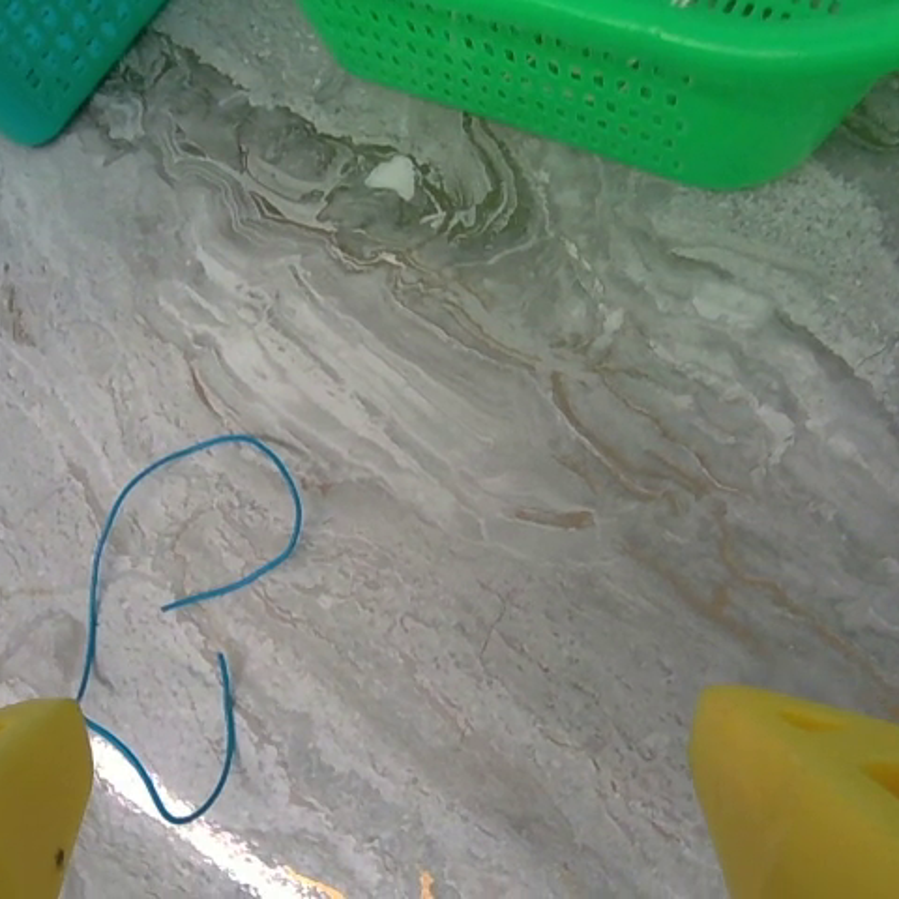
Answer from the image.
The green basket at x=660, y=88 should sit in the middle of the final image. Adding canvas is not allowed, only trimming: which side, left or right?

left

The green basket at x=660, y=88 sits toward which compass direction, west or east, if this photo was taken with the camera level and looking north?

east

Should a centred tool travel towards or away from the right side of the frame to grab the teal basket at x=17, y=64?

away from

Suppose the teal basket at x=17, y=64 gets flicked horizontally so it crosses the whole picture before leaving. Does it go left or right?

right

